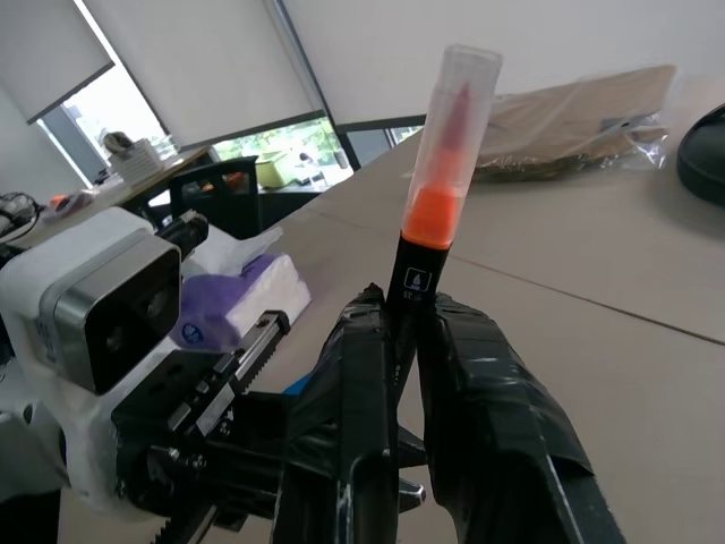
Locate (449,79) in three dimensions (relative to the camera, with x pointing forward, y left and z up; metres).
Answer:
(0.083, -0.017, 0.036)

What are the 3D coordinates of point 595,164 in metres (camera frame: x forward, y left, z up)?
(0.402, -0.216, 0.096)

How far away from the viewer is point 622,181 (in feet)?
1.260

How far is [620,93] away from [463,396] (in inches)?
19.06

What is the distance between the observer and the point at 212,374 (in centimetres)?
16.7

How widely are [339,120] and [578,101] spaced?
0.978 metres

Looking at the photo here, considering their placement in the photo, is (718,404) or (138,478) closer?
(138,478)

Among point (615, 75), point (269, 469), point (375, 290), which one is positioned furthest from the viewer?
point (615, 75)

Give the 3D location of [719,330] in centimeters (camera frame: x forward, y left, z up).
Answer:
(23.3, -19.2, -3.2)

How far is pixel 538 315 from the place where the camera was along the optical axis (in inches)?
11.68

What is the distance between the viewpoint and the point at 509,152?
45.1 cm

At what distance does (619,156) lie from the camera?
0.388 meters

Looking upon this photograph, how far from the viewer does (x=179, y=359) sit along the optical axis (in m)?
0.174

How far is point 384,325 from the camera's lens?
0.271 feet

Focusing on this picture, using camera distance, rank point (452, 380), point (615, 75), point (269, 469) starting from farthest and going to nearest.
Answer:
point (615, 75), point (269, 469), point (452, 380)

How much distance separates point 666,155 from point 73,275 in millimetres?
438

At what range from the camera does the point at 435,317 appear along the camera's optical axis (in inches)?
3.36

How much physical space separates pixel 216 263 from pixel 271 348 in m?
0.262

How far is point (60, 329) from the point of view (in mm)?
122

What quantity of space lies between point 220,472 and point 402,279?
0.345ft

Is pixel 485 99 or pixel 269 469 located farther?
pixel 269 469

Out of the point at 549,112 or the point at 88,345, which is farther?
the point at 549,112

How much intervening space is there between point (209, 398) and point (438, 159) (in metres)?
0.123
